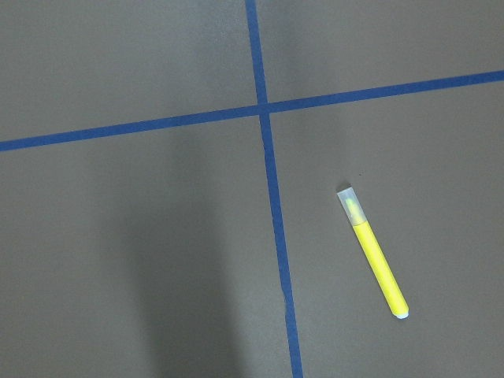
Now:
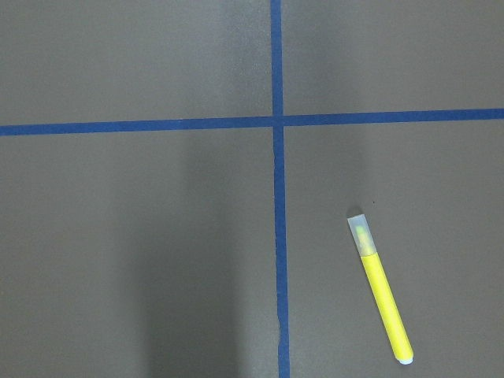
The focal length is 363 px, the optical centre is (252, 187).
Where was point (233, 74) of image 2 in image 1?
[216, 68]
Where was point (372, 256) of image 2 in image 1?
[363, 224]
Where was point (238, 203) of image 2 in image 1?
[234, 190]
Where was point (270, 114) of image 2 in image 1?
[255, 103]
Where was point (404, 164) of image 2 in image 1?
[384, 136]
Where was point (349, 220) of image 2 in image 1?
[338, 194]
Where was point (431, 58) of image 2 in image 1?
[401, 34]
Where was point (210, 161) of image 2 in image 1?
[204, 153]
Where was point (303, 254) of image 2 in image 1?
[299, 230]
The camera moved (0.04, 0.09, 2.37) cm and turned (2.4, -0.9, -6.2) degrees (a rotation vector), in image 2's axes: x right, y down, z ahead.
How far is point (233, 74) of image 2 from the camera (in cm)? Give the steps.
Match in image 1: (216, 68)
Lens distortion: small
Corrected for the turn = (216, 68) rotated by (-2.4, 0.9, 6.2) degrees = (234, 82)
Shift in y = 82 - 74 = 8 px, too small to triangulate
Depth: about 34.8 cm
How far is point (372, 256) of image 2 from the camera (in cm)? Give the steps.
Match in image 1: (363, 224)
Lens distortion: small
Corrected for the turn = (363, 224) rotated by (-2.4, 0.9, 6.2) degrees = (364, 252)
Shift in x = 364 - 372 = -8 px, too small to triangulate
Depth: about 32.6 cm
